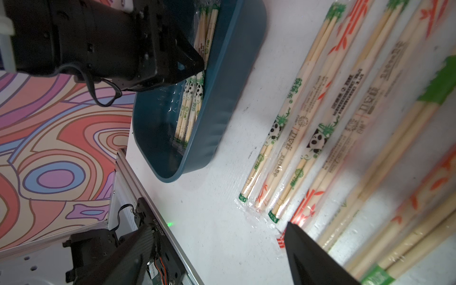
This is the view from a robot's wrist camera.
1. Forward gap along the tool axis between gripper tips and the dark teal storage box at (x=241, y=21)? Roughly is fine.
Approximately 109 millimeters.
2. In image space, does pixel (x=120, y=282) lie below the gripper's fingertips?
Yes.
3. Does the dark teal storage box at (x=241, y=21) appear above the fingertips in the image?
Yes.
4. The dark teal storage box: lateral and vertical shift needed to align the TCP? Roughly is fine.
16 millimeters to the right; 114 millimeters up.
